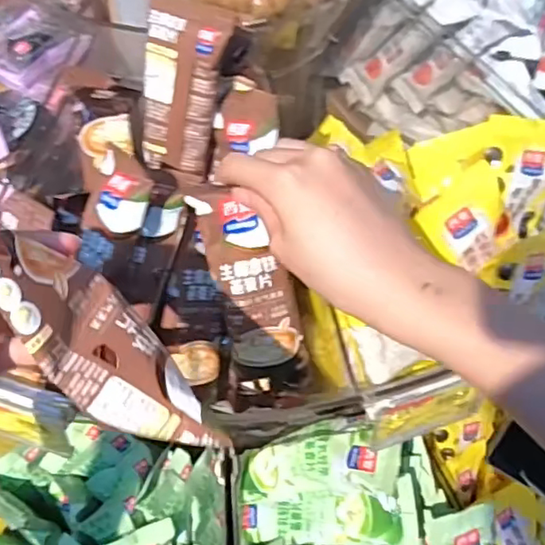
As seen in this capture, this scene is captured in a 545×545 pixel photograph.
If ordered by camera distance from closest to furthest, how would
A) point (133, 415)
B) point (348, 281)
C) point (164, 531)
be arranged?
point (133, 415) < point (348, 281) < point (164, 531)

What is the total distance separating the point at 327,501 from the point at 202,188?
28.3 centimetres

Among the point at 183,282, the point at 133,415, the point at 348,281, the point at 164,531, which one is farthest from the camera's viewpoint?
the point at 164,531

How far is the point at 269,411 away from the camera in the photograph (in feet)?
1.755

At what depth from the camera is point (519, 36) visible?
487mm

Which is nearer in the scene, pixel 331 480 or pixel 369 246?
pixel 369 246

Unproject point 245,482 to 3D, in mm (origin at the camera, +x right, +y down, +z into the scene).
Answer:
(-24, 184, 503)

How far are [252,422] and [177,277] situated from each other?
20.9cm

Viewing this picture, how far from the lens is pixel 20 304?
0.690ft

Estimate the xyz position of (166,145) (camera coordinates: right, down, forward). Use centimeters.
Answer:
(-7.5, -8.7, 42.0)

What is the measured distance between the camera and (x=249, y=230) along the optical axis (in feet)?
1.188

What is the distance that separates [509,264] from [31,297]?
0.286 meters

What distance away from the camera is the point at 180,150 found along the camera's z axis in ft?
1.380

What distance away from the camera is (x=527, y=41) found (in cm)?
48.8

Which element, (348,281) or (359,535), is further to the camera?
(359,535)

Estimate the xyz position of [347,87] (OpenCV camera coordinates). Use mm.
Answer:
(61, -157, 550)

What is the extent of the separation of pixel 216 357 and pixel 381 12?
0.293 metres

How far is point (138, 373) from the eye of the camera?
0.228m

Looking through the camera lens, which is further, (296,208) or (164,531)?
(164,531)

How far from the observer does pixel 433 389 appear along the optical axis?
1.191 feet

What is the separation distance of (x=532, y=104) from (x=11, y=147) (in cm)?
38.1

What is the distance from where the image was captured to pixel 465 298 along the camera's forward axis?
0.907 ft

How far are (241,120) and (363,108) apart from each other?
18.7cm
